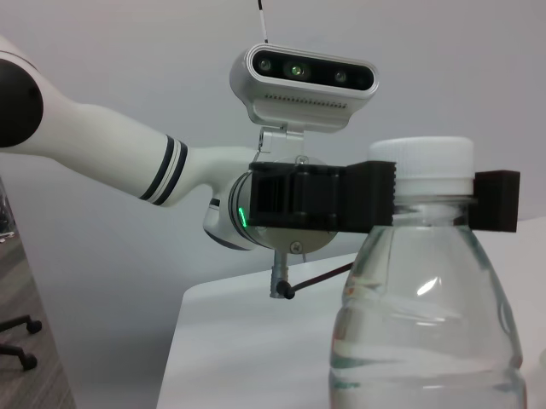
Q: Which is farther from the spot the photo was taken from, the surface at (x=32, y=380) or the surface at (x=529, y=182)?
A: the surface at (x=32, y=380)
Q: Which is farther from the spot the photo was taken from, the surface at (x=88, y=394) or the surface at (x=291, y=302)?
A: the surface at (x=88, y=394)
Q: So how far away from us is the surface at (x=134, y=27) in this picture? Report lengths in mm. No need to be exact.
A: 712 millimeters
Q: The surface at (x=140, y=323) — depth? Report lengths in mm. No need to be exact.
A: 810 millimeters
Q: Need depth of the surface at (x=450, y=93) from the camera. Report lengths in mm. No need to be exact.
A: 767 millimeters
